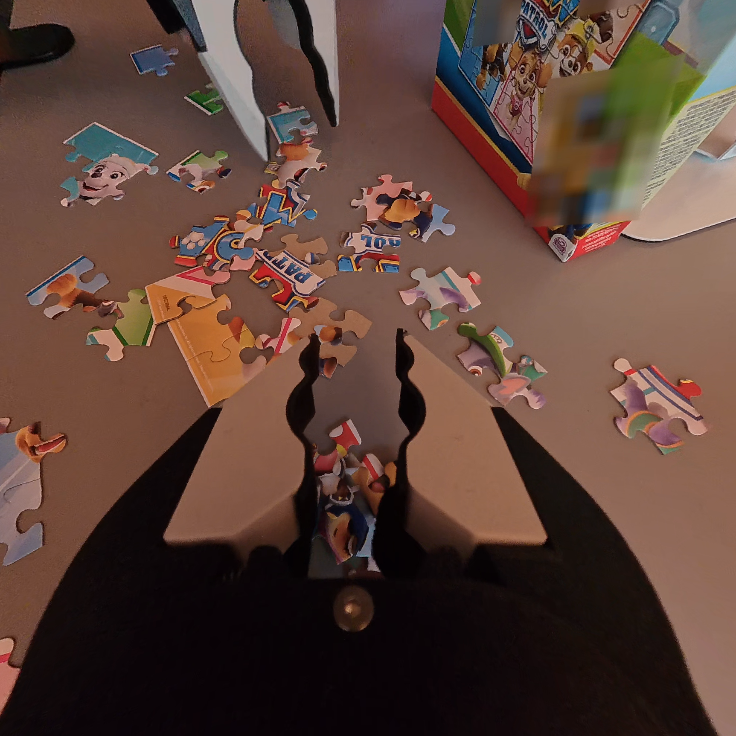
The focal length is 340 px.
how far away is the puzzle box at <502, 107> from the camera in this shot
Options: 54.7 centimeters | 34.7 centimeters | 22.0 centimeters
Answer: 22.0 centimeters
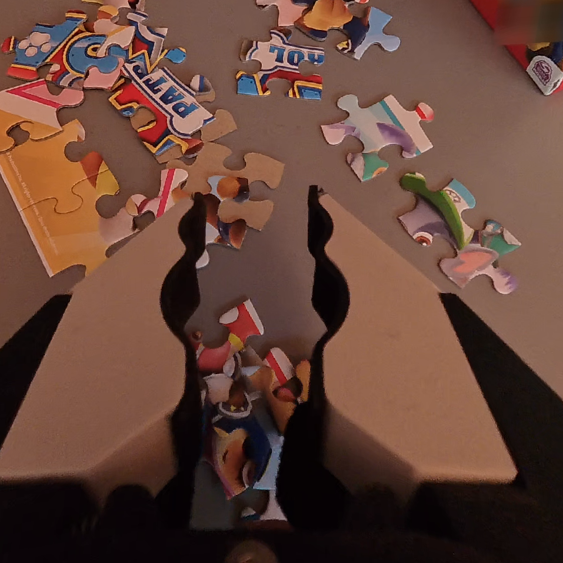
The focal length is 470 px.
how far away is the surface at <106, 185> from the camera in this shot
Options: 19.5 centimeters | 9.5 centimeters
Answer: 19.5 centimeters
